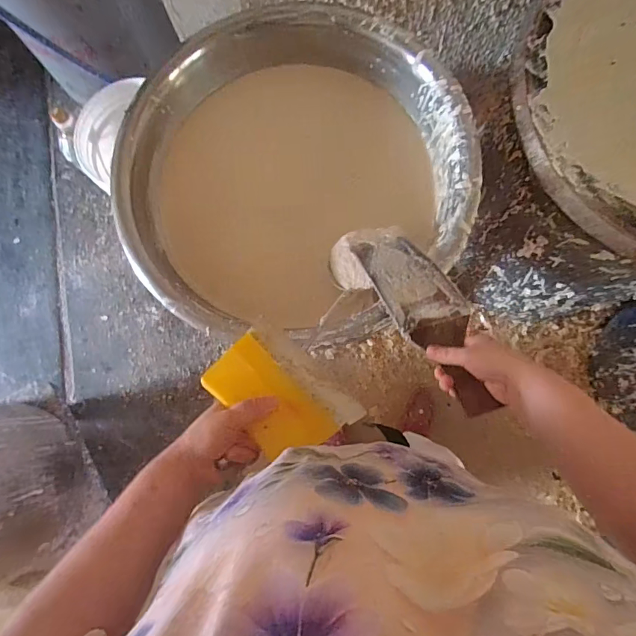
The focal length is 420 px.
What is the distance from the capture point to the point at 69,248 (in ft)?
4.310

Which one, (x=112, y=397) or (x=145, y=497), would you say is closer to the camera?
(x=145, y=497)

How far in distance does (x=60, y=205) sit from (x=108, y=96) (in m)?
0.459

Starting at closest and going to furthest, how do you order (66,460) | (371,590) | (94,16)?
1. (371,590)
2. (94,16)
3. (66,460)

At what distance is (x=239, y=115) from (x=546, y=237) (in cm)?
61.1

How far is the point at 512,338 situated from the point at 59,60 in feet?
4.712

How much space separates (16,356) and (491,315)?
4.772 ft

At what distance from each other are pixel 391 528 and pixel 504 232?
794 millimetres

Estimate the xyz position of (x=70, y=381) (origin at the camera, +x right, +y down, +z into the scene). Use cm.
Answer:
(-75.1, 19.3, 128.5)

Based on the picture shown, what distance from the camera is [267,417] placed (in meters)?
0.438

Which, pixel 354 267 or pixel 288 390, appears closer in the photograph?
pixel 288 390

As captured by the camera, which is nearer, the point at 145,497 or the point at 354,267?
the point at 145,497

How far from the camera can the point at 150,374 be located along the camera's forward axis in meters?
1.290

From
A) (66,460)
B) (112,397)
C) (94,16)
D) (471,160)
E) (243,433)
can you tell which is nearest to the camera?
(243,433)

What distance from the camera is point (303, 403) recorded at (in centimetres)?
45.0

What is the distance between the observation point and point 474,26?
1046 mm

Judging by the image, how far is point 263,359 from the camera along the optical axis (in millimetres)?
475

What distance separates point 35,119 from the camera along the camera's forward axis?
52.57 inches

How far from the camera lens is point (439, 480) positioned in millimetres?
349

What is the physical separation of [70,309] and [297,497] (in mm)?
1284

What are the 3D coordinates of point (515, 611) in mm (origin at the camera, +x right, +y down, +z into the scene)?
(92, 138, 198)

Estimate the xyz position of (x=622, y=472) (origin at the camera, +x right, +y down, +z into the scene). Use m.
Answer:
(0.275, 0.140, 0.383)

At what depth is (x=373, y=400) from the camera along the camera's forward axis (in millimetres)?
1280
